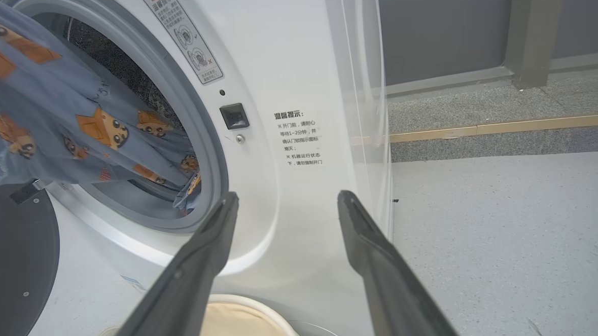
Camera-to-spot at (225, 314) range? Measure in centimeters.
Depth: 39.1 centimeters.

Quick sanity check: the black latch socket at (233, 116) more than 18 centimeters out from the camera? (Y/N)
Y

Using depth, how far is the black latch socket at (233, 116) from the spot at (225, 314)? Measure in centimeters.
roughly 32.9 centimeters

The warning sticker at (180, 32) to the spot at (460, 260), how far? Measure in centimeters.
~67.4 centimeters

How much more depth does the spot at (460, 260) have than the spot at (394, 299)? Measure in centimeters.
It's 51.0 centimeters deeper.

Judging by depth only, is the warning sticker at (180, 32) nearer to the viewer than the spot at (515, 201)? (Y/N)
Y

